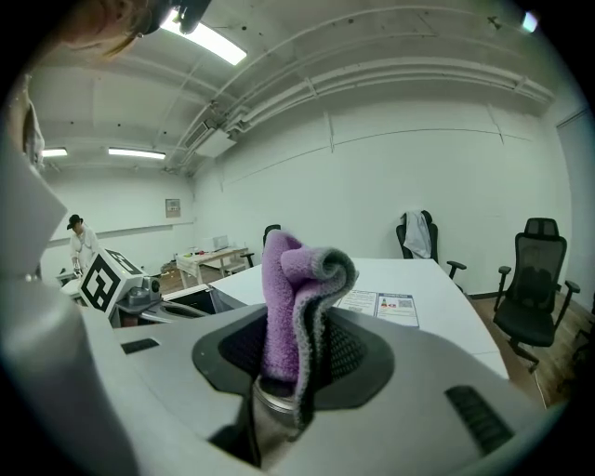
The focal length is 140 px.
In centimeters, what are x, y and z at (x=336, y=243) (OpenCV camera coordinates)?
(51.1, 8.9, 185.8)

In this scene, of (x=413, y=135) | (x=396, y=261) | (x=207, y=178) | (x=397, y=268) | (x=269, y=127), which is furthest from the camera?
(x=207, y=178)

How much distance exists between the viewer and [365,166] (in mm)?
1553

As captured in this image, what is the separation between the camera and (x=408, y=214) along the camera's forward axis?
1285 mm

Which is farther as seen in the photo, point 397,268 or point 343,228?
point 343,228

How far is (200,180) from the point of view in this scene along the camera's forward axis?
3602mm

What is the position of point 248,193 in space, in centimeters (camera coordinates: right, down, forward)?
(-95.1, -82.2, 257.1)

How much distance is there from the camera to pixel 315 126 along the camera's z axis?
1.79 meters

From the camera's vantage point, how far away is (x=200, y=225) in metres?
3.74

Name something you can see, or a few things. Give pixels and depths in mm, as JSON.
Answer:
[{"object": "cloth", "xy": [296, 308], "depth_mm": 78}]

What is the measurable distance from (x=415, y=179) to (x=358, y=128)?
0.98 m

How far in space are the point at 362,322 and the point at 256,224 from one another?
2612 millimetres

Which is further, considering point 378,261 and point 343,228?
point 343,228

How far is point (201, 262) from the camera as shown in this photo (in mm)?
1742

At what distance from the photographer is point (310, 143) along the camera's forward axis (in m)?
1.87

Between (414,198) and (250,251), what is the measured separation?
2.73 meters

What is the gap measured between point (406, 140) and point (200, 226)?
4995 mm

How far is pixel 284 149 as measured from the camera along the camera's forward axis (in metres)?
2.10
